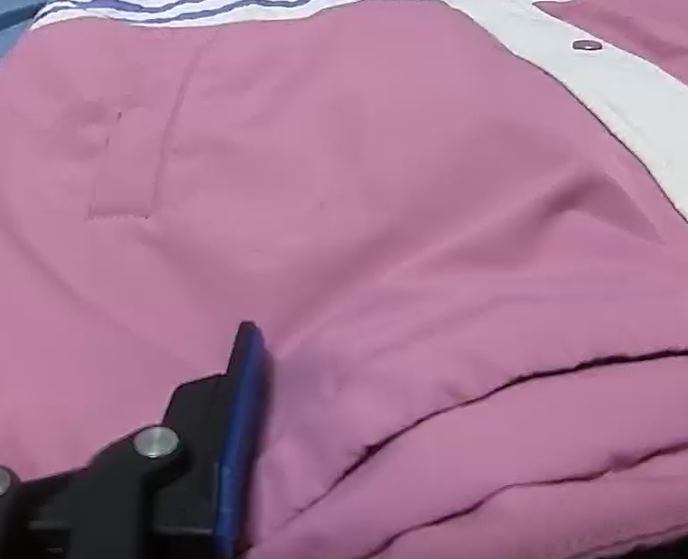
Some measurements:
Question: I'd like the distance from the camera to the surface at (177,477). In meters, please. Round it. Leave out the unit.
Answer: 0.08

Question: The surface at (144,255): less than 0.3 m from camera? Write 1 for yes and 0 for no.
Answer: 1

